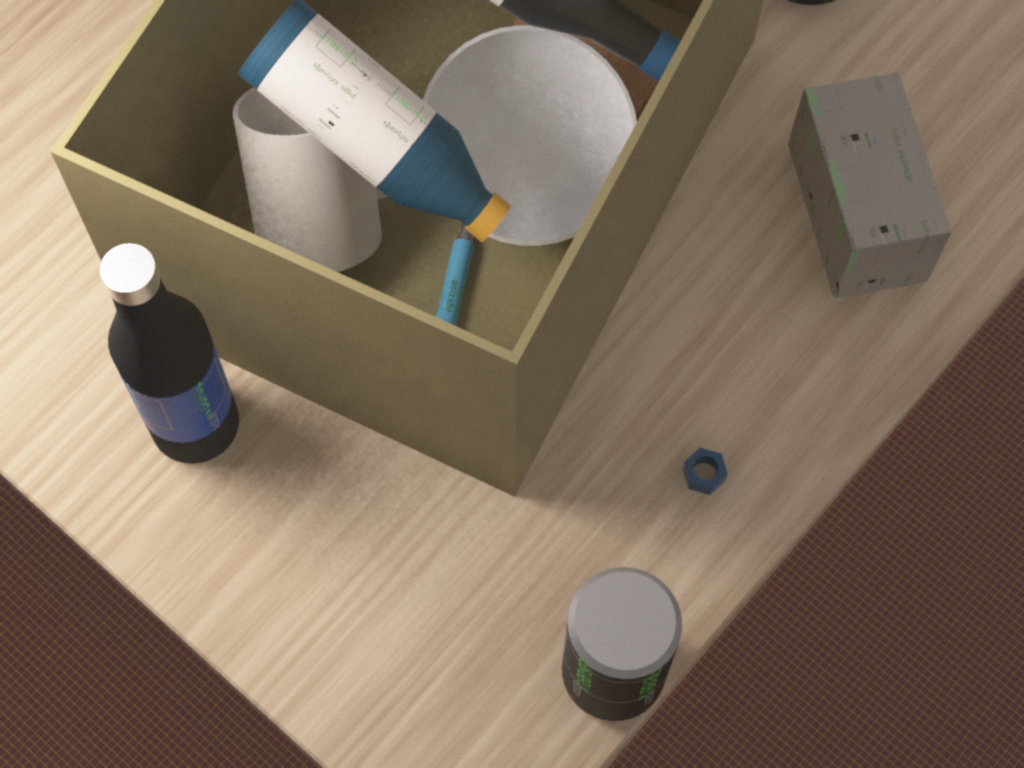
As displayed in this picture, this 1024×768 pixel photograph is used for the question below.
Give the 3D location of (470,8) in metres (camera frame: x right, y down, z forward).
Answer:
(-0.031, -0.279, 1.320)

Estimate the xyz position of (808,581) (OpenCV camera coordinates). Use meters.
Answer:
(0.340, 0.227, 2.036)

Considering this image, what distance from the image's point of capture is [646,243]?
1.242 m

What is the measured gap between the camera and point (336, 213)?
1163 millimetres

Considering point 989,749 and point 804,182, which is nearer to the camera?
point 804,182

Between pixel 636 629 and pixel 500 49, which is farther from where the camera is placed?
pixel 500 49

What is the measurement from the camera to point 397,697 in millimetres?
1122

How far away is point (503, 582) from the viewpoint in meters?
1.151

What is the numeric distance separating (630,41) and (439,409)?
0.899 feet

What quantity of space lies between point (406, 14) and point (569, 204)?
0.715ft

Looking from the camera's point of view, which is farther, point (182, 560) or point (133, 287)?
point (182, 560)

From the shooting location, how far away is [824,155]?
3.904 feet

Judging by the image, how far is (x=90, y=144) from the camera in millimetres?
1053

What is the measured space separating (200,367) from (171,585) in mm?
165

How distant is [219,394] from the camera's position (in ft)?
3.683

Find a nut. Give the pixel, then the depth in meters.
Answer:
[707, 459], 1.177 meters

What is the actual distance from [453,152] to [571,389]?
0.655 ft

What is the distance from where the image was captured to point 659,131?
1086 mm
